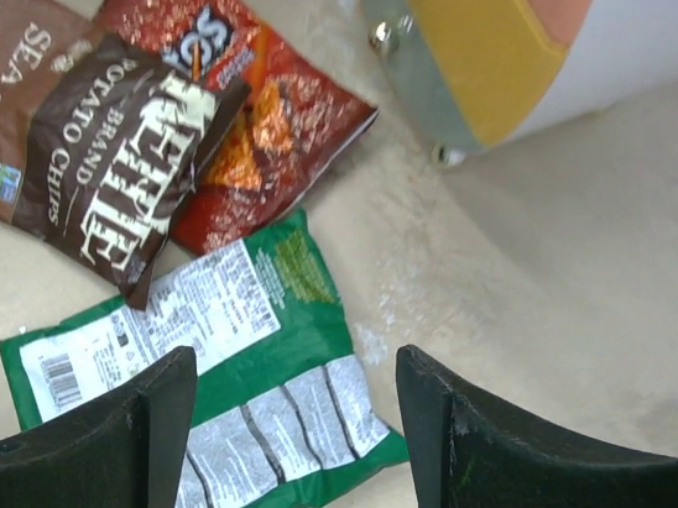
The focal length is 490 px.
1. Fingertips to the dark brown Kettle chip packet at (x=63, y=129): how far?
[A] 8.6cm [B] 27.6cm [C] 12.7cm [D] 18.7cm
[B] 27.6cm
